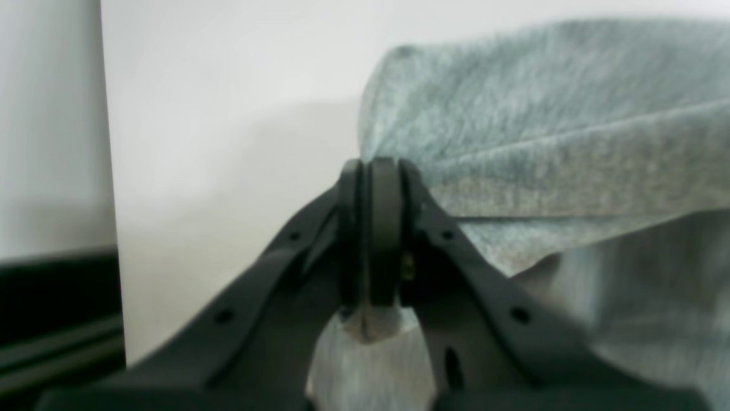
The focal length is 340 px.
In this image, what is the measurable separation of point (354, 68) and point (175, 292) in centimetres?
21.4

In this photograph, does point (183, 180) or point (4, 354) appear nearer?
point (183, 180)

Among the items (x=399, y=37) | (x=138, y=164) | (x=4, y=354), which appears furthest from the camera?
(x=4, y=354)

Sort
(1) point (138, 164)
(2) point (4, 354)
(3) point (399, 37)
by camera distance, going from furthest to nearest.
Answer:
(2) point (4, 354) > (1) point (138, 164) > (3) point (399, 37)

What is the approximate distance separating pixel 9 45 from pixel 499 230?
0.49 meters

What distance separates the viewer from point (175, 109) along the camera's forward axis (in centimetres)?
26.8

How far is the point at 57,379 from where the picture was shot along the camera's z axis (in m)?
0.85

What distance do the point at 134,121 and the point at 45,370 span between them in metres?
0.89

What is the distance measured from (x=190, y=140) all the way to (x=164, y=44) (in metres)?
0.09

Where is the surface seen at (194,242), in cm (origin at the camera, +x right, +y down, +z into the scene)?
(-12.7, 2.8, 26.1)

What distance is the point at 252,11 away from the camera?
0.798 feet

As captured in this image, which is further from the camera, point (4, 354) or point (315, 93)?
point (4, 354)

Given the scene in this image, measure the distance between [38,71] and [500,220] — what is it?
0.48 metres

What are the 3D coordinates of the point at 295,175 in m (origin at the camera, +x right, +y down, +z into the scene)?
(-0.045, -0.020, 0.227)

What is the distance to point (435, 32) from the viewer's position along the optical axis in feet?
0.63

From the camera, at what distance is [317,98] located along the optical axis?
0.725 feet

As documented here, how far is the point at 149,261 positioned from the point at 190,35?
18.0cm

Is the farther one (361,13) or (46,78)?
(46,78)

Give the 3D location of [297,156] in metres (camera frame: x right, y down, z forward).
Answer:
(-0.044, -0.032, 0.227)

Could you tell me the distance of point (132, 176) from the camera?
283 millimetres

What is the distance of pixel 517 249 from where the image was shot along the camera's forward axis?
0.466 ft

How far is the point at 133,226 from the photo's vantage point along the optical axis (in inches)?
11.12

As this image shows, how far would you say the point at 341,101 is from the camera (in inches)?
8.42
